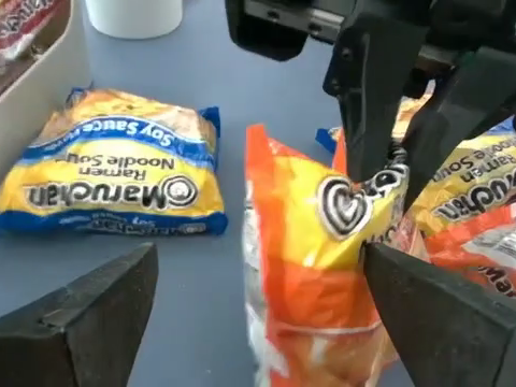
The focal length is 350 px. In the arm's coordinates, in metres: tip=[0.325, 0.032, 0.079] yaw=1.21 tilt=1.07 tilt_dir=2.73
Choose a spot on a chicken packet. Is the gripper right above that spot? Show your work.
Chicken packet: at (318, 338)
Where the gripper would land: (264, 257)
Offset right in the image ≈ 0.020 m
Offset up in the image ≈ -0.018 m
Image right, in the arm's axes = (cos(yaw), sin(yaw)) = (cos(1.21), sin(1.21)) = (0.353, 0.936)
Image up, in the arm's axes = (-sin(yaw), cos(yaw)) = (-0.936, 0.353)
Move = offset right × image right + offset up × image up = 0.020 × (0.353, 0.936) + (-0.018) × (-0.936, 0.353) = (0.024, 0.012) m
New position = tip + move = (0.325, 0.032) + (0.024, 0.012) = (0.349, 0.044) m
Length of the move = √(0.024² + 0.012²) = 0.027 m
Lined up (within 0.02 m)? 0.027 ≥ 0.02, so no
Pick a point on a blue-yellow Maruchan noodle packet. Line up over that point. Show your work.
Blue-yellow Maruchan noodle packet: at (113, 172)
Where the gripper would land: (264, 257)
Offset right in the image ≈ -0.075 m
Offset up in the image ≈ 0.088 m
Image right, in the arm's axes = (cos(yaw), sin(yaw)) = (cos(1.21), sin(1.21)) = (0.353, 0.936)
Image up, in the arm's axes = (-sin(yaw), cos(yaw)) = (-0.936, 0.353)
Move = offset right × image right + offset up × image up = -0.075 × (0.353, 0.936) + 0.088 × (-0.936, 0.353) = (-0.109, -0.039) m
New position = tip + move = (0.325, 0.032) + (-0.109, -0.039) = (0.216, -0.007) m
Length of the move = √((-0.109)² + (-0.039)²) = 0.116 m
Lined up to begin with (within 0.02 m)? 0.116 ≥ 0.02, so no
